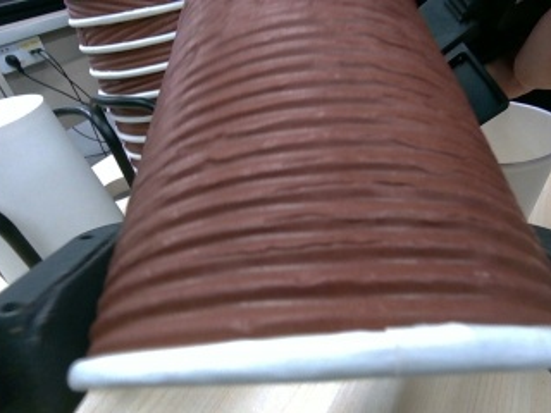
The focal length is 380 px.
Which of the spot at (x=271, y=95) and the spot at (x=164, y=31) is at the greater distance from the camera? Answer in a sentence.

The farther one is the spot at (x=164, y=31).

Identify whichever of the spot at (x=331, y=64) and the spot at (x=83, y=121) lies farther from the camera. Answer in a sentence.

That's the spot at (x=83, y=121).

Compared to the spot at (x=491, y=143), how much farther from the lens is the spot at (x=59, y=28)? Answer in a sentence.

The spot at (x=59, y=28) is 1189 mm farther back.

